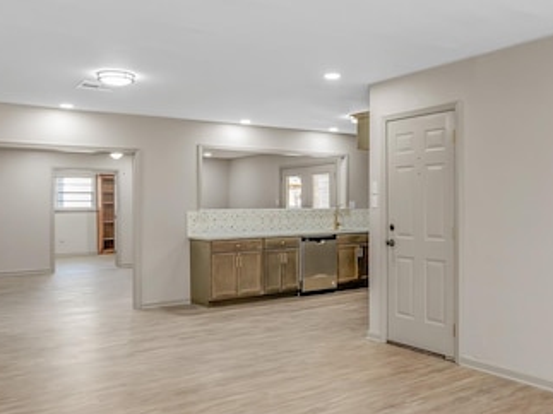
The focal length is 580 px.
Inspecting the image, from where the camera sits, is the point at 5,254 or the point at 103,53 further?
the point at 5,254

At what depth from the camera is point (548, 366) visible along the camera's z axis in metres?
3.89

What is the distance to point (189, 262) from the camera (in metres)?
7.95

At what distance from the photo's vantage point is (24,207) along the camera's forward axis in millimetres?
11780

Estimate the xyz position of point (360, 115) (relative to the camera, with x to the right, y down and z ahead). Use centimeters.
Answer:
(95, -102, 651)

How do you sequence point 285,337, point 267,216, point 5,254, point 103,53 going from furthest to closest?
point 5,254, point 267,216, point 285,337, point 103,53

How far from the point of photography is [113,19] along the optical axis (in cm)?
387

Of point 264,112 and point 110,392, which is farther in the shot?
point 264,112

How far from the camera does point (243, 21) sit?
385 centimetres

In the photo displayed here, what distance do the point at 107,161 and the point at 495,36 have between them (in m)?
10.7

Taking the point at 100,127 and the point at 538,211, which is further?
the point at 100,127

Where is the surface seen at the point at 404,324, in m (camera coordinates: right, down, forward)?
(1.18, 1.07, 5.15)

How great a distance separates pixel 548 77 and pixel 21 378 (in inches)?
177

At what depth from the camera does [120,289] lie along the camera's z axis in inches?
365

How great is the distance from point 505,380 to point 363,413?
1293 mm

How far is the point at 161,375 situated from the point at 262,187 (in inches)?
331

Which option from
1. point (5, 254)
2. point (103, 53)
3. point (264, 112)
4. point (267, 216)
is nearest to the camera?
point (103, 53)

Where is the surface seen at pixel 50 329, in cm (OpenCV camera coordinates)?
(-241, 133, 643)

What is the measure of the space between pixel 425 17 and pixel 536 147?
49.3 inches

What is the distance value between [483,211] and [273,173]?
8.25m

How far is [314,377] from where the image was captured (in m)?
4.37

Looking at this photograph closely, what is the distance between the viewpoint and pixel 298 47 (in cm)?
443

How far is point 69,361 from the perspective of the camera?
5.05 meters
